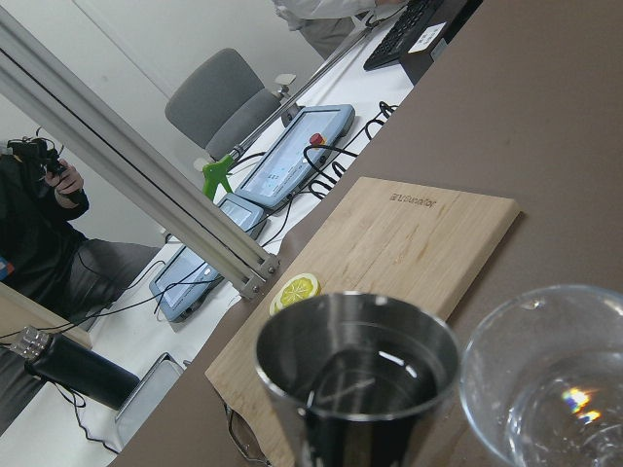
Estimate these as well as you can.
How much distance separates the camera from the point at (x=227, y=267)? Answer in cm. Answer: 59.3 cm
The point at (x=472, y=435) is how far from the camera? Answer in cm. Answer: 33.4 cm
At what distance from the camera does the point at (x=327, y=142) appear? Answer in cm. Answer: 96.7 cm
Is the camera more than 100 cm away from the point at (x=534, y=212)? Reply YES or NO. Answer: NO
